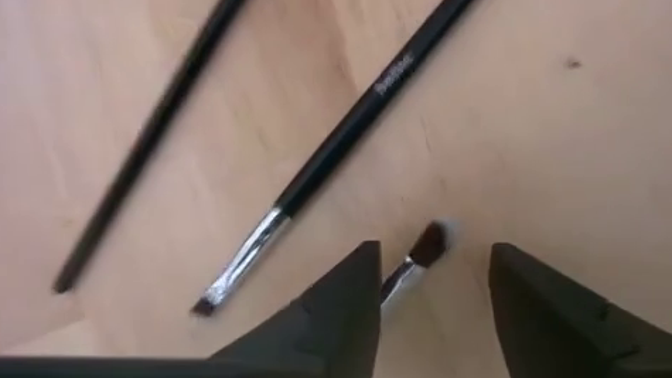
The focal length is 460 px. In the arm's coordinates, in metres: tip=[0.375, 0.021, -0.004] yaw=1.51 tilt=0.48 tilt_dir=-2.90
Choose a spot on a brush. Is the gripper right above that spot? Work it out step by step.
Brush: pixel (418, 262)
Where the gripper would land: (444, 281)
Gap right in the image ≈ -0.006 m
Gap up in the image ≈ 0.005 m
Image right, in the arm's axes = (cos(yaw), sin(yaw)) = (cos(1.51), sin(1.51)) = (0.061, 0.998)
Image up, in the arm's axes = (-sin(yaw), cos(yaw)) = (-0.998, 0.061)
Move = gap right × image right + gap up × image up = -0.006 × (0.061, 0.998) + 0.005 × (-0.998, 0.061) = (-0.005, -0.006) m
Goal = tip + move = (0.375, 0.021) + (-0.005, -0.006) = (0.370, 0.015) m
Distance to move = √((-0.005)² + (-0.006)²) = 0.008 m
Lined up (within 0.02 m)? 0.008 < 0.02, so yes
